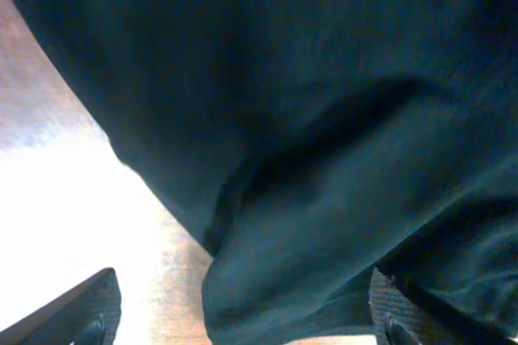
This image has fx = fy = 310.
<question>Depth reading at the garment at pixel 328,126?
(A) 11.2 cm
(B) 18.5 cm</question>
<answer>A</answer>
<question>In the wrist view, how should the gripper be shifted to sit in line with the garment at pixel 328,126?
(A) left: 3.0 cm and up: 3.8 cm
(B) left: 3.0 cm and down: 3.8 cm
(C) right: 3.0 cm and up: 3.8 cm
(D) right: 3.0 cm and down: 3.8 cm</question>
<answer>C</answer>
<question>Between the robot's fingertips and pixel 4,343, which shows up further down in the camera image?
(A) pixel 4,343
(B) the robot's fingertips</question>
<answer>A</answer>
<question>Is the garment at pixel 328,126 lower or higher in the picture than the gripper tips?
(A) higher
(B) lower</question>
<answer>A</answer>
